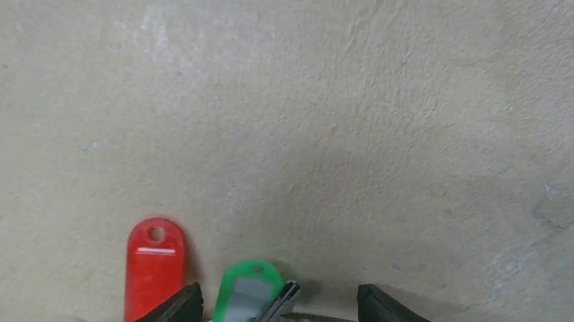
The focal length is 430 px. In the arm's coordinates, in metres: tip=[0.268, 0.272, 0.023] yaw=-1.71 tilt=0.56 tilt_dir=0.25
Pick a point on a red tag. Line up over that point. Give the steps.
Red tag: pixel (156, 252)
Where the gripper would land: (285, 279)
Offset right in the image ≈ -0.048 m
Offset up in the image ≈ 0.008 m
Image right, in the arm's axes = (cos(yaw), sin(yaw)) = (cos(-1.71), sin(-1.71)) = (-0.139, -0.990)
Image up, in the arm's axes = (-sin(yaw), cos(yaw)) = (0.990, -0.139)
Move = offset right × image right + offset up × image up = -0.048 × (-0.139, -0.990) + 0.008 × (0.990, -0.139) = (0.015, 0.046) m
New position = tip + move = (0.268, 0.272) + (0.015, 0.046) = (0.283, 0.318) m
Length of the move = √(0.015² + 0.046²) = 0.048 m
Lined up before the move (within 0.02 m)? 0.048 ≥ 0.02, so no
